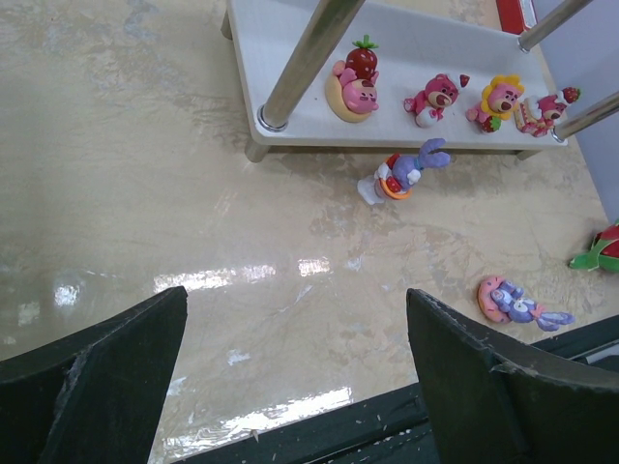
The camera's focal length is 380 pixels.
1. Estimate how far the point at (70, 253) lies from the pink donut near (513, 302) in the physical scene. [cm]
Somewhere around 48.1 centimeters.
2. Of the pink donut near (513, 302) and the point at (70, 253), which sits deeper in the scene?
I think the pink donut near (513, 302).
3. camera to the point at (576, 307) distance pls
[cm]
The point at (576, 307) sits about 56.8 centimeters away.
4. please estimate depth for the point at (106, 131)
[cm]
35.3 centimeters from the camera.
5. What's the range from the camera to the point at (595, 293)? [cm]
59.9 centimeters or so.
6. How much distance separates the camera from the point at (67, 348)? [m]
That's 0.086 meters.
